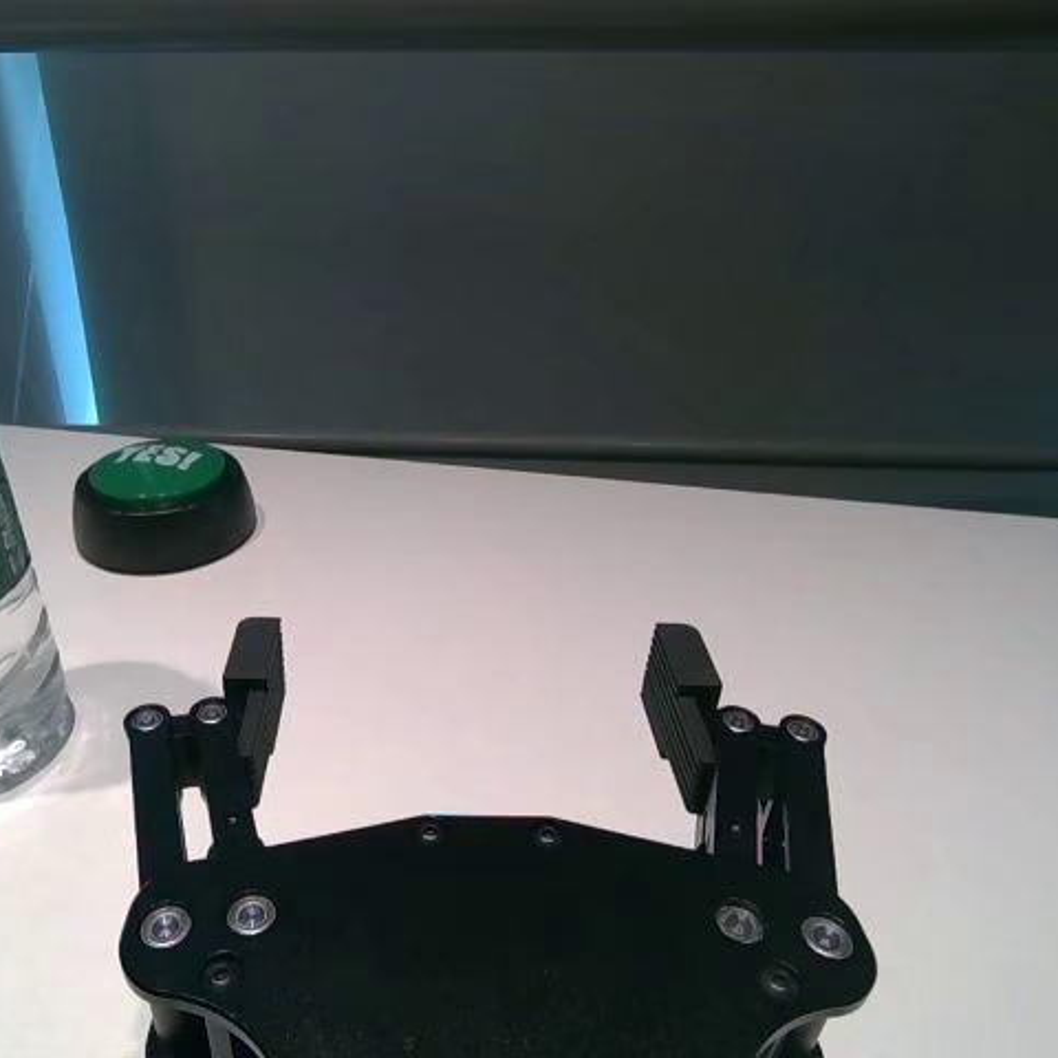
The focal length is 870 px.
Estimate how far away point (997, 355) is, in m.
0.876
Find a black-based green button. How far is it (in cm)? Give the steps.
Location: (162, 505)
Edges: (73, 506), (254, 506)
Span in the image = 254 - 73 = 181 px
Actual span ~ 8.2 cm
Depth = focal length * actual span / span in the image = 870 * 8.2 / 181 = 39.4 cm
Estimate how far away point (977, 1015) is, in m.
0.217
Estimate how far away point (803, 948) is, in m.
0.100
